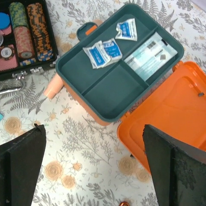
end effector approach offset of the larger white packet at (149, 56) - 0.231 m.
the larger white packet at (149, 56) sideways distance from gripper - Right 0.109 m.
